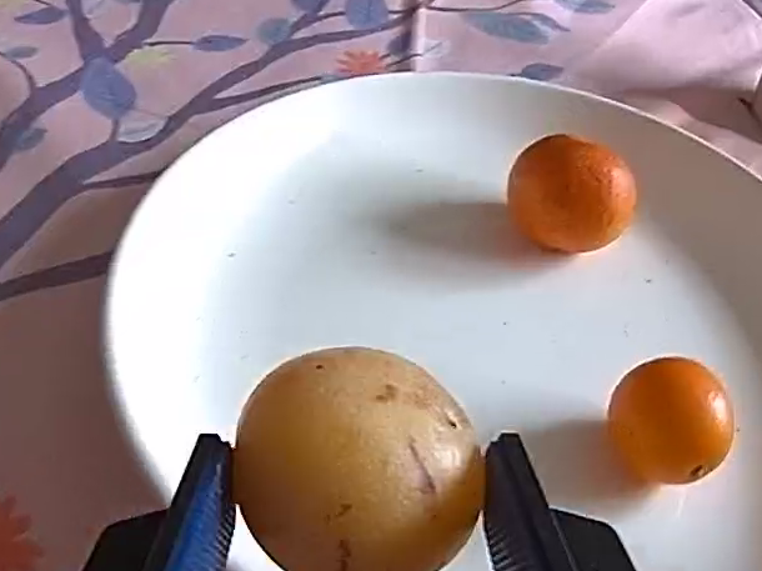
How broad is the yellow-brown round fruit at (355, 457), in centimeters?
Roughly 4.1cm
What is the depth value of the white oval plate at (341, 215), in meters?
Roughly 0.281m
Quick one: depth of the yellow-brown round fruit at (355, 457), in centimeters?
Roughly 11.1cm
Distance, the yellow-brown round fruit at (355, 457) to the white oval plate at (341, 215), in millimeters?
Roughly 177mm
